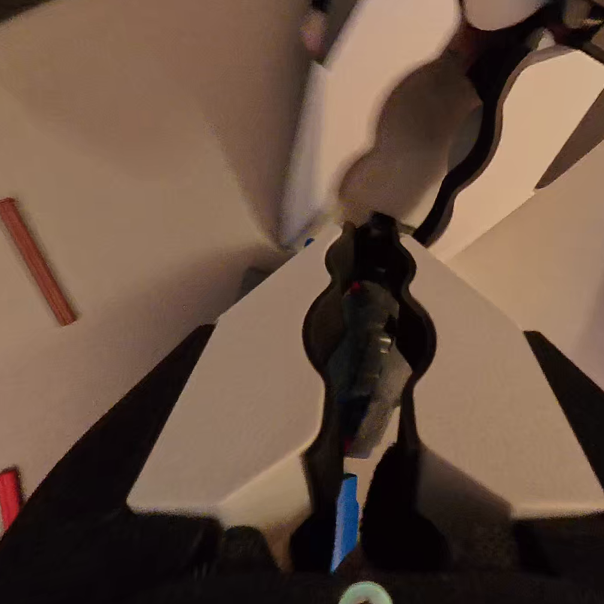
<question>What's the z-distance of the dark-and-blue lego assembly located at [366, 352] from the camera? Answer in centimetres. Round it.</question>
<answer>15 cm.</answer>
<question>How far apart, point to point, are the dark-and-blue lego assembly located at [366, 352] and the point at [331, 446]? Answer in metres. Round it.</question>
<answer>0.07 m.</answer>
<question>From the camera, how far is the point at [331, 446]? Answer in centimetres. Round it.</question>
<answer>8 cm.</answer>
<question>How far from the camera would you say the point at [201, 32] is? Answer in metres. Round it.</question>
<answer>0.17 m.</answer>
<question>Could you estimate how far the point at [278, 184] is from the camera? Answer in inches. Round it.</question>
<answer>7 in.</answer>
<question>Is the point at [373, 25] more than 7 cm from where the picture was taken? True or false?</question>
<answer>True.</answer>
